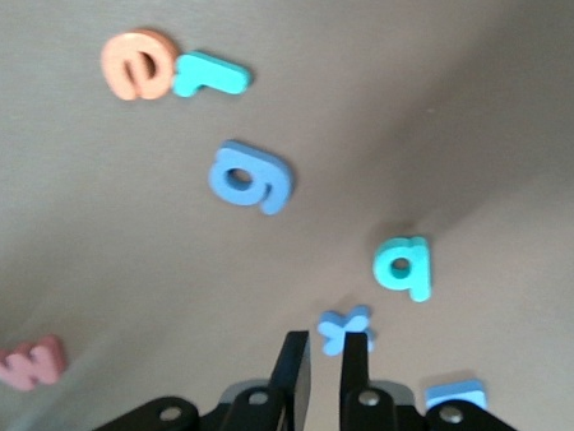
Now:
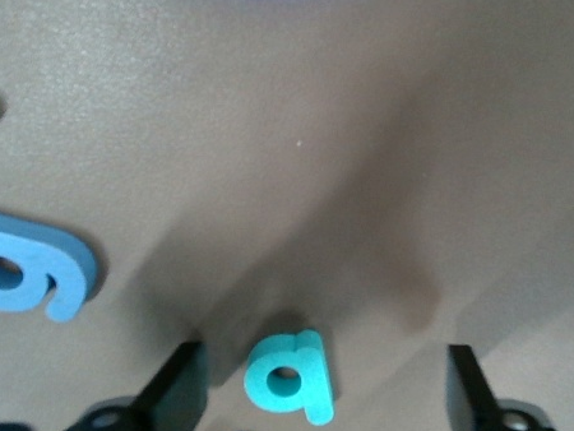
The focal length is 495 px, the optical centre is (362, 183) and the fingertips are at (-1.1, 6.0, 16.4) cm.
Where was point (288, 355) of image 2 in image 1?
[405, 249]
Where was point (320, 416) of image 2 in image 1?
[420, 295]
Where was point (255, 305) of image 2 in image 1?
[386, 214]
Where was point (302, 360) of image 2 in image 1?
[414, 254]
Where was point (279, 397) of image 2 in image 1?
[395, 279]
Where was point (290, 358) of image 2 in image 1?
[406, 252]
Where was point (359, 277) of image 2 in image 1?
[456, 201]
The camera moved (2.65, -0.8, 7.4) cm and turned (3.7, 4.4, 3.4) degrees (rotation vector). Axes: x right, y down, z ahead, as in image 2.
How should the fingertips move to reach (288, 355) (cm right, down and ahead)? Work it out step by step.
Match in image 1: (405, 249)
Lens distortion: small
Corrected for the turn = (405, 249) rotated by (-3.7, -4.4, -3.4) degrees = (372, 280)
Shift in x = 372 - 288 = 84 px
Pixels from centre = 372 - 362 = 10 px
Depth = (focal length * move right - pixels from centre * move ahead) / shift = (495 * 2.65 - 10 * 7.4) / 84 = (1311.75 - 74) / 84 = 1237.75 / 84 = 14.7 cm
Right of the camera = (x - centre x) * depth / focal length = (288 - 362) * 14.7 / 495 = -2.2 cm
Down from the camera = (y - centre y) * depth / focal length = (355 - 183) * 14.7 / 495 = 5.1 cm
From the fingertips = (right, down, depth) - fingertips = (-2.2, 5.1, 14.7) - (-1.1, 6.0, 16.4) = (-1.1, -0.9, -1.7) cm
Between the fingers? yes
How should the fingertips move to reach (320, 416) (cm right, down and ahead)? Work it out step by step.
Match in image 1: (420, 295)
Lens distortion: small
Corrected for the turn = (420, 295) rotated by (-3.7, -4.4, -3.4) degrees = (390, 326)
Shift in y = 326 - 416 = -90 px
Pixels from centre = 326 - 183 = 143 px
Depth = (focal length * move down - pixels from centre * move ahead) / shift = (495 * (-0.8) - 143 * 7.4) / (-90) = (-396 - 1058.2) / (-90) = -1454.2 / (-90) = 16.2 cm
Right of the camera = (x - centre x) * depth / focal length = (320 - 362) * 16.2 / 495 = -1.4 cm
Down from the camera = (y - centre y) * depth / focal length = (416 - 183) * 16.2 / 495 = 7.6 cm
From the fingertips = (right, down, depth) - fingertips = (-1.4, 7.6, 16.2) - (-1.1, 6.0, 16.4) = (-0.3, 1.6, -0.2) cm
Between the fingers? maybe
